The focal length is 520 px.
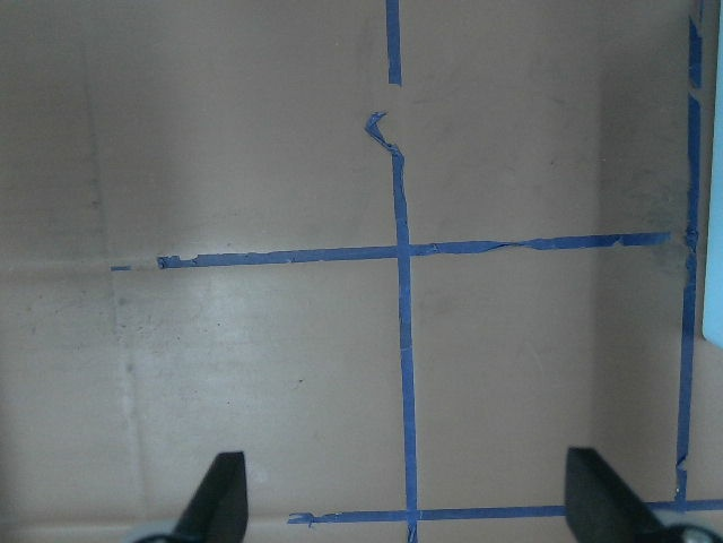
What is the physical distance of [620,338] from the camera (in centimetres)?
44.6

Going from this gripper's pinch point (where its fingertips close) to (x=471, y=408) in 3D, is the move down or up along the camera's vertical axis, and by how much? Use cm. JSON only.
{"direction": "down", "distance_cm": 6.4}

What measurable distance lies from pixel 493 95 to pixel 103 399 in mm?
428

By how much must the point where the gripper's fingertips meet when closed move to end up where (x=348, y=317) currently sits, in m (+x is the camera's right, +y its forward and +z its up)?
(-0.028, 0.291, 0.017)

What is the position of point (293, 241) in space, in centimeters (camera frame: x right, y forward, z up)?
(-6.4, 44.2, 2.2)

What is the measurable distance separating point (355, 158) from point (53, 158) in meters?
0.254

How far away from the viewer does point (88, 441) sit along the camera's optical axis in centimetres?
47.4

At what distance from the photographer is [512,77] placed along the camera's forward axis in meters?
0.418

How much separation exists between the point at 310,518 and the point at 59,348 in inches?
10.72

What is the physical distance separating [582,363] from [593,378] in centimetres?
1.7

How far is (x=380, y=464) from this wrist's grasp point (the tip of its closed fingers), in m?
0.331

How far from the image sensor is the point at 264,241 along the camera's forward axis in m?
0.443

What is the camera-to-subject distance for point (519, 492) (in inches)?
18.48

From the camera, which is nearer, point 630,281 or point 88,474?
point 630,281

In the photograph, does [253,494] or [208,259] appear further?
[253,494]

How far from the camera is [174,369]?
1.515ft

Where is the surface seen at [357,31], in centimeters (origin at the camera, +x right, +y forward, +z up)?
(-0.9, 41.6, 18.8)

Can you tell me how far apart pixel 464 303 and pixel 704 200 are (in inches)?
8.36

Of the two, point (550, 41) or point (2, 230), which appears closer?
point (550, 41)

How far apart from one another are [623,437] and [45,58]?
1.923ft

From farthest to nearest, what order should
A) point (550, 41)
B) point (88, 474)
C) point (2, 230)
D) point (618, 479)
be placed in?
1. point (88, 474)
2. point (2, 230)
3. point (550, 41)
4. point (618, 479)

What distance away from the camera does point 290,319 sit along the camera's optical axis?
0.452 meters

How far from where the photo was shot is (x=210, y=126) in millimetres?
430

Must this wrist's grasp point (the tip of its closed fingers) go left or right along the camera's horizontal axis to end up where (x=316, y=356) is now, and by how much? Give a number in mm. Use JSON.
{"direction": "left", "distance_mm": 56}

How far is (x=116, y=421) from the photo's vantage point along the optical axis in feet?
1.544

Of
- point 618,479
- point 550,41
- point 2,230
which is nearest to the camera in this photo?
point 618,479

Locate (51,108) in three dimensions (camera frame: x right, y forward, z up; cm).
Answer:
(-26.3, 43.2, 13.3)
